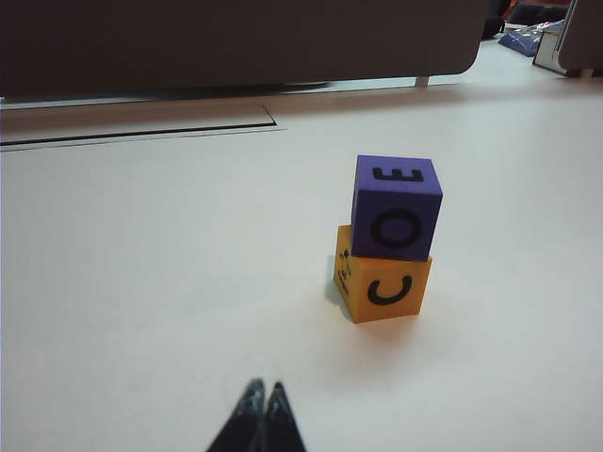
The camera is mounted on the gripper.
point (453, 237) depth (from camera): 0.398 meters
closest to lens, point (468, 220) or point (26, 81): point (468, 220)
depth of point (478, 25): 0.783 meters
depth at point (406, 357): 0.279 meters
